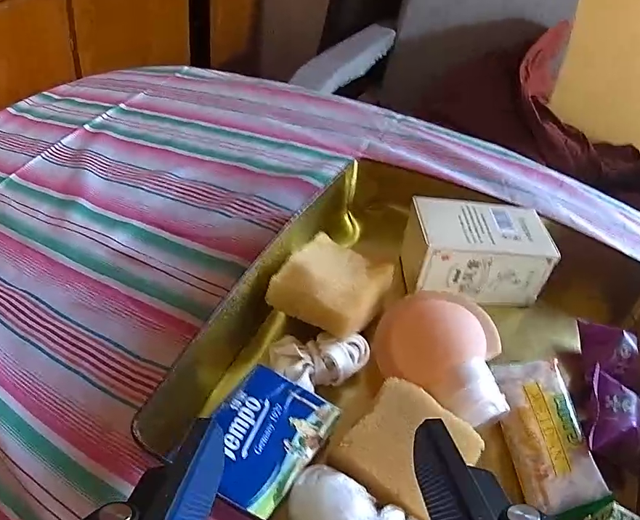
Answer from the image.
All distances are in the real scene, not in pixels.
distance from the point at (639, 26) to the point at (74, 222) is roughly 1.09 m
Between the point at (206, 447) and the point at (23, 421), the greater distance from the camera belongs to the point at (23, 421).
In this image, the depth of the point at (639, 26) is roughly 0.70 m.
From the lens, the point at (475, 91) is about 0.77 m away.
